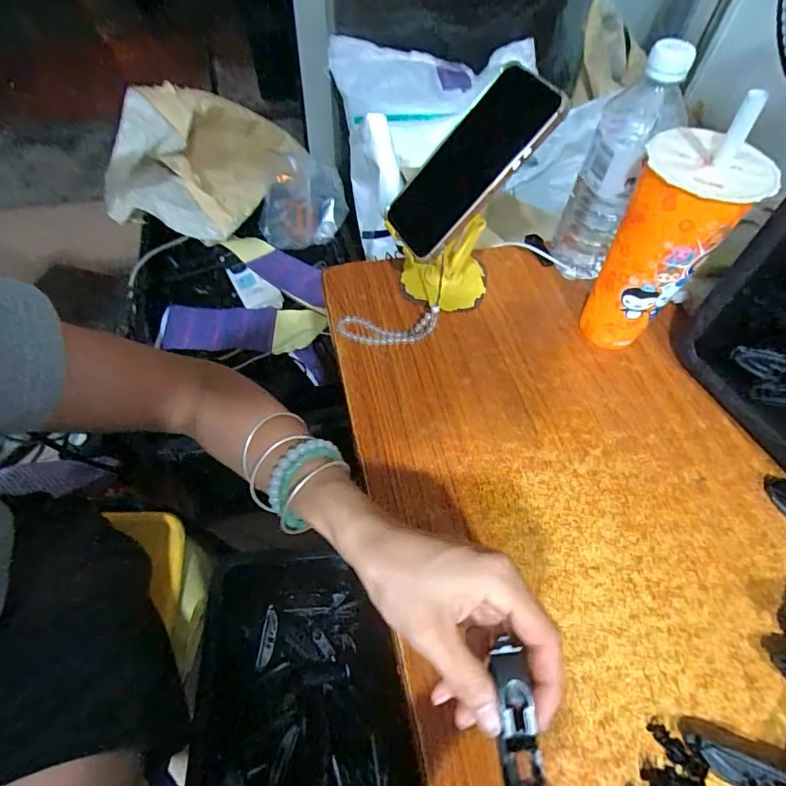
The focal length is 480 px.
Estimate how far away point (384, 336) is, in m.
0.45
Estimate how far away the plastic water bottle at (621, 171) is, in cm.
44.9
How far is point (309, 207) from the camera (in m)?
0.93
